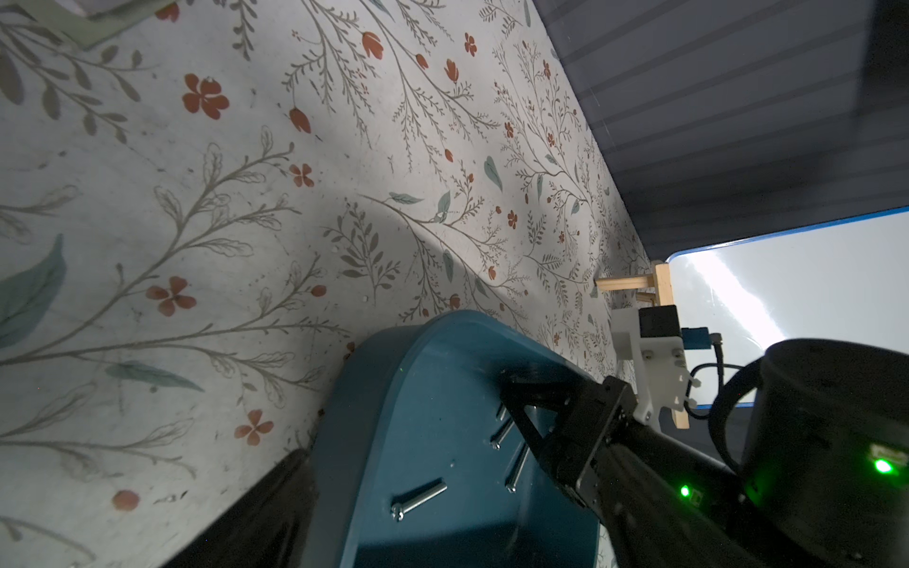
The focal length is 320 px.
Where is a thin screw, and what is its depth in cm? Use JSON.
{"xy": [399, 507], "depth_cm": 18.5}
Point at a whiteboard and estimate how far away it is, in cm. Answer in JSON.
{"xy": [819, 280], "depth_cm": 36.0}
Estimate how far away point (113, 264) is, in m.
0.111
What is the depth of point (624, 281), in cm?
42.9
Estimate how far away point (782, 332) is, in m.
0.382
